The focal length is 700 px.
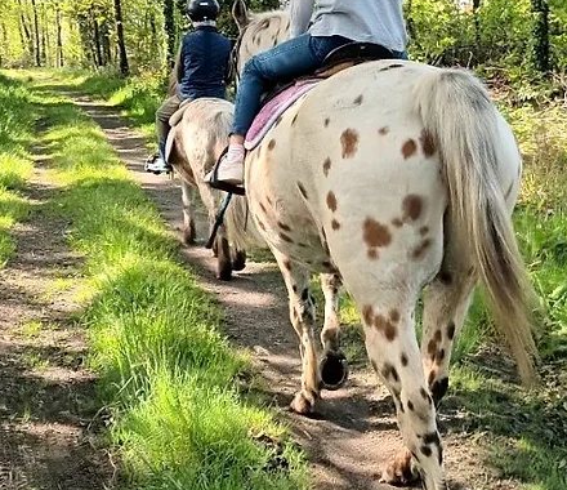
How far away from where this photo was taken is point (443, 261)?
302 cm

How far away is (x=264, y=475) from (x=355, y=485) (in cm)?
53

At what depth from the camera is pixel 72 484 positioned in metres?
3.55

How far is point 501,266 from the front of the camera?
8.90 feet

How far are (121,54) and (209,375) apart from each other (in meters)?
24.1

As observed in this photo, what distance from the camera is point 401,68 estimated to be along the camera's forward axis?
3.02m

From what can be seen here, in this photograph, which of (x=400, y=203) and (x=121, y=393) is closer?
(x=400, y=203)

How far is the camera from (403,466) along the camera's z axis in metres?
3.60

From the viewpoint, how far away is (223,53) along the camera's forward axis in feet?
27.8

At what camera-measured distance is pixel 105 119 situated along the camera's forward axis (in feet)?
59.6

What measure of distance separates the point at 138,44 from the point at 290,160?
33392 mm

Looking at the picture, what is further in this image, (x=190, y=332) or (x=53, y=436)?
(x=190, y=332)

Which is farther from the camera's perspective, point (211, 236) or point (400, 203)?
point (211, 236)

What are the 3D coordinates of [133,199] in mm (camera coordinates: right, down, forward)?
(-1877, -585, 8948)

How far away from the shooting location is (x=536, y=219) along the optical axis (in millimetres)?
6586

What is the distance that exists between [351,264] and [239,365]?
199 cm

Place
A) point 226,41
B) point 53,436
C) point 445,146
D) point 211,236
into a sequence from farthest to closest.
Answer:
point 226,41
point 211,236
point 53,436
point 445,146

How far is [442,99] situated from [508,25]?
1874 cm

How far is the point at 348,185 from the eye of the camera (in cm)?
289

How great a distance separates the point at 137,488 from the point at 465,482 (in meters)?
1.63

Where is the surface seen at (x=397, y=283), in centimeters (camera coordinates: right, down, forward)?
(46, 15, 280)

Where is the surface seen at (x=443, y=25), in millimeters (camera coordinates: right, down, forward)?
(4919, -6739, 20927)

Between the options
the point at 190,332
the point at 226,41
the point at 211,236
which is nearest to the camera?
the point at 190,332
